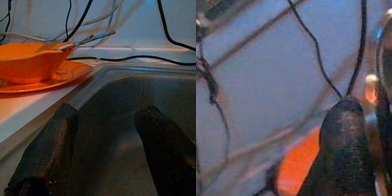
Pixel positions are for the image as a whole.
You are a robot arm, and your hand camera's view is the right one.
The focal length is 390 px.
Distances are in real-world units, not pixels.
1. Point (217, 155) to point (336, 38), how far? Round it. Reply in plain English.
Estimated: 25 cm.
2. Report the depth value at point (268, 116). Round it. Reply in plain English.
The depth is 57 cm.
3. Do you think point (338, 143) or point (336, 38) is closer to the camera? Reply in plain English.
Point (338, 143) is closest.
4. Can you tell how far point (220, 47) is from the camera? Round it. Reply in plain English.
Looks like 54 cm.
